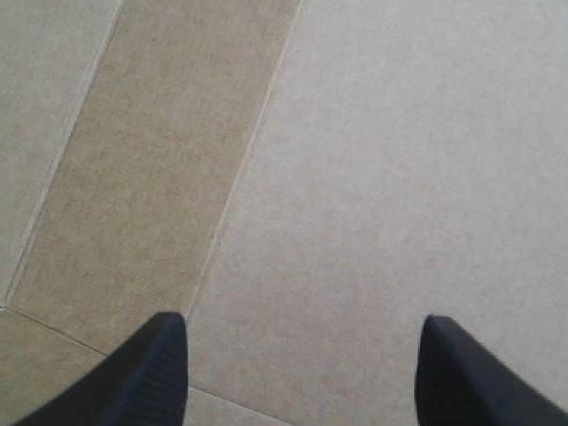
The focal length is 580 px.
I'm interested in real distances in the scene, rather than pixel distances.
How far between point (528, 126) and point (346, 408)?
5.90 inches

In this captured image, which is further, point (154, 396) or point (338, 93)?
point (338, 93)

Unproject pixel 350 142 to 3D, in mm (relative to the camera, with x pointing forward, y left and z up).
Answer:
(269, -31, 33)

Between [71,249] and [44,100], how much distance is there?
76mm

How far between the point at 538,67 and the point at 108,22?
0.208 m

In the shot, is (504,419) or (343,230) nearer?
(504,419)

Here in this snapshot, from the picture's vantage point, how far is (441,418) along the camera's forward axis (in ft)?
0.342

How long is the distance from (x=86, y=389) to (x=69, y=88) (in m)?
0.231

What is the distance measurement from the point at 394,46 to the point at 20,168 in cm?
18.9

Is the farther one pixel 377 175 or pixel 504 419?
pixel 377 175

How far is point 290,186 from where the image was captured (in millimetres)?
269

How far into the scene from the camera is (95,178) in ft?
0.917

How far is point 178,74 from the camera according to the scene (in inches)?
11.15

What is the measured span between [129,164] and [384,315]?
138 millimetres

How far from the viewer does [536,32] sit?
26.7 cm

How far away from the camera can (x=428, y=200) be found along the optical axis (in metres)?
0.261

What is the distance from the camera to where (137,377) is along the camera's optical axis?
0.301ft

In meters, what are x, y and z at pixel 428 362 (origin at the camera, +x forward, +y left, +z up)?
(0.112, -0.028, -0.029)

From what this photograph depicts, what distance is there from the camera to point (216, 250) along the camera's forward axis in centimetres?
26.8

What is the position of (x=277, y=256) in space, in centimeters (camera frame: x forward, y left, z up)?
(26.5, 0.3, -2.0)

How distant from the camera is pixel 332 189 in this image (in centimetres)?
26.7
